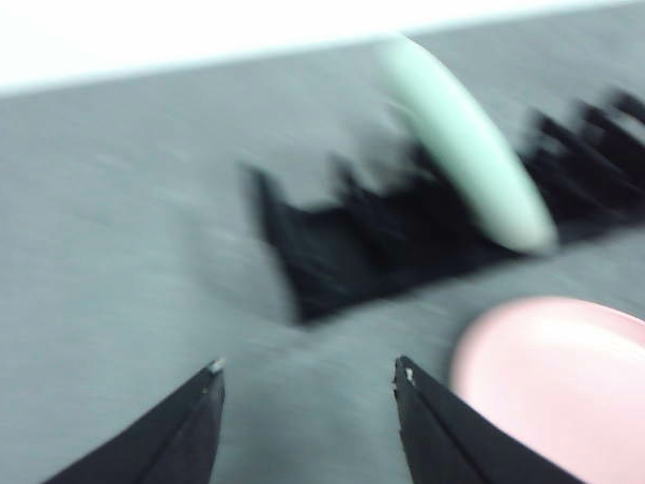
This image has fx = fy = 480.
The camera is separated from the rack at pixel (388,246) by 404 mm.
The end effector reaches the pink plate at pixel (559,387) with its fingertips after moving 180 mm to the right, 142 mm down and 196 mm forward.
Relative to the gripper, the rack at pixel (388,246) is on the right.
